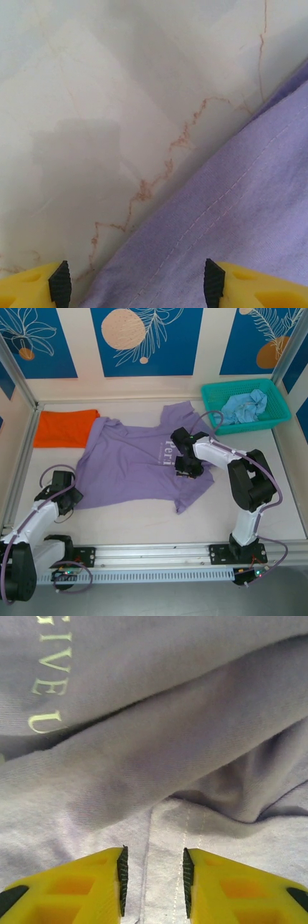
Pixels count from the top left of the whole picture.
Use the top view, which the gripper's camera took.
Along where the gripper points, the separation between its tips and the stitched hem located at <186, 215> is 16 mm.
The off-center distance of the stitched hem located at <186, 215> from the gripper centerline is 18 mm right.
